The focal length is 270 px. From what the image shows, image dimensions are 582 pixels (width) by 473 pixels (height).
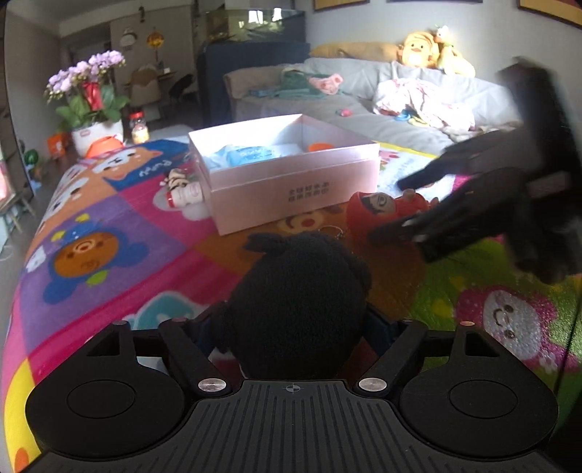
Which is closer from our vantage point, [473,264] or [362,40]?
[473,264]

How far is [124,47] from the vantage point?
11.863 feet

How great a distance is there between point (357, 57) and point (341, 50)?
0.17 meters

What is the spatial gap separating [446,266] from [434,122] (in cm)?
100.8

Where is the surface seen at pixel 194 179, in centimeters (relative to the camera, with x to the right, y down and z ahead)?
(-13.0, -8.2, 34.6)

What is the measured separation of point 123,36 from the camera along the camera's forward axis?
11.371ft

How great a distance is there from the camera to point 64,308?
0.563ft

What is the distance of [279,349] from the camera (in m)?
0.11

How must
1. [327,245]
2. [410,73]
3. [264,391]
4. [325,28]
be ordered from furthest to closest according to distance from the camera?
[325,28], [410,73], [327,245], [264,391]

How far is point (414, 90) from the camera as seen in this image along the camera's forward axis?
1004mm

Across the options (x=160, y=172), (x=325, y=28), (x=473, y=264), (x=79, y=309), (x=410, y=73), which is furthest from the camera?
(x=325, y=28)

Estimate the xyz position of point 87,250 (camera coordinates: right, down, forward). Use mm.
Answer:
(-226, 11, 240)

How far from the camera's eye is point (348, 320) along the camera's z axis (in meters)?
0.12

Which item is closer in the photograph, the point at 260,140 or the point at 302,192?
the point at 302,192

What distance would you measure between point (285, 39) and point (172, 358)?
2758 millimetres

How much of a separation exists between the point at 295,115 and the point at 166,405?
1.467 ft

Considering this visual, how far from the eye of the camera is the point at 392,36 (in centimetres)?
136.8

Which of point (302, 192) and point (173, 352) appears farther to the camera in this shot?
point (302, 192)

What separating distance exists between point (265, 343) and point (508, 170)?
185 millimetres

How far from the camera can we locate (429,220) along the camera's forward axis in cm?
16.2

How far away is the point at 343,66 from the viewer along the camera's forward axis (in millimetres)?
1610

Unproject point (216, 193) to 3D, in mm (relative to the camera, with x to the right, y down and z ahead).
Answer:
(-67, -42, 237)

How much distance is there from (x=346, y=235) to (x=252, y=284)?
0.16m
